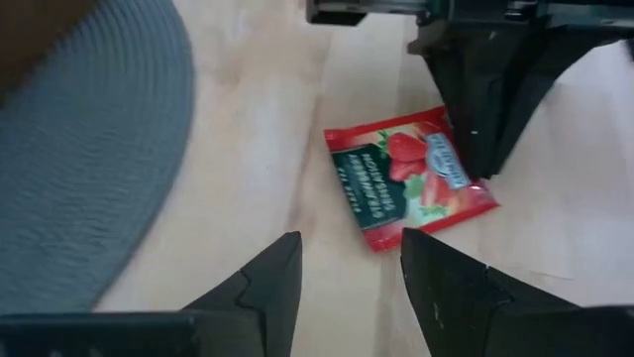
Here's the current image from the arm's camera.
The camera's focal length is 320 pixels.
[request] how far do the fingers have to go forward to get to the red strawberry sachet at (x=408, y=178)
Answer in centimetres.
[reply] 5.7 cm.
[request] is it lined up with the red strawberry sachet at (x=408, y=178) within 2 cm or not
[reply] Nope.
